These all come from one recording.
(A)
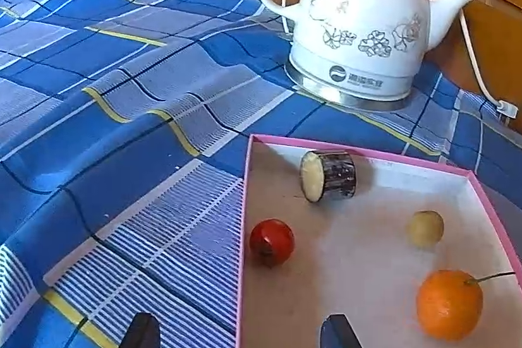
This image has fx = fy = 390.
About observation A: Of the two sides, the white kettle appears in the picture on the right.
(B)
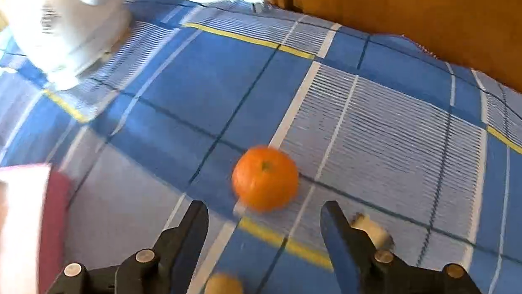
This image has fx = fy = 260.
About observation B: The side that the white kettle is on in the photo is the left.
